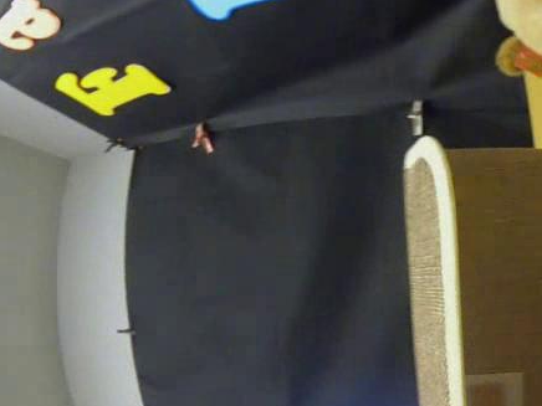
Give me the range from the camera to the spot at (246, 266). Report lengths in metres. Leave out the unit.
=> 1.254
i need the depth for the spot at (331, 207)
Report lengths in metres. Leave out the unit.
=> 1.151
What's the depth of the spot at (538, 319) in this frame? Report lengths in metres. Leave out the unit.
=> 0.121
